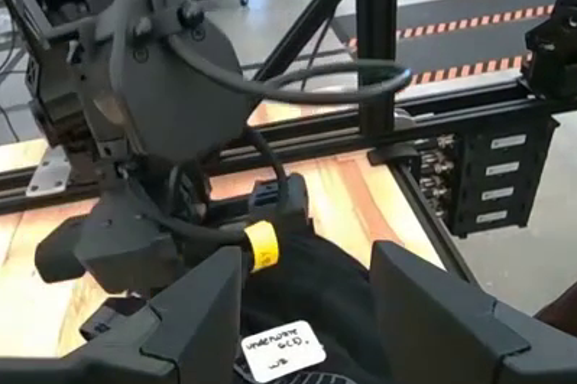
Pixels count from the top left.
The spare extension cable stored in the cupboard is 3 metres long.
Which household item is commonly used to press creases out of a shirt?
A clothes iron
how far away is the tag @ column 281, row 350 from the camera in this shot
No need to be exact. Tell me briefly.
13 inches from the camera.
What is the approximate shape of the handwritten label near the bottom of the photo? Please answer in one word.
Rectangular
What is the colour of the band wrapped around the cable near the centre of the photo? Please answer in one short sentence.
The band is yellow.
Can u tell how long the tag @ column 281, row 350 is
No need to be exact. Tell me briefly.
Around 2 inches, longest side.
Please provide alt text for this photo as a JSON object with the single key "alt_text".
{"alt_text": "A dark robotic arm with cables above a wooden work surface, with a handwritten label on black material between two gripper fingers."}
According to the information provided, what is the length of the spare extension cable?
3 metres
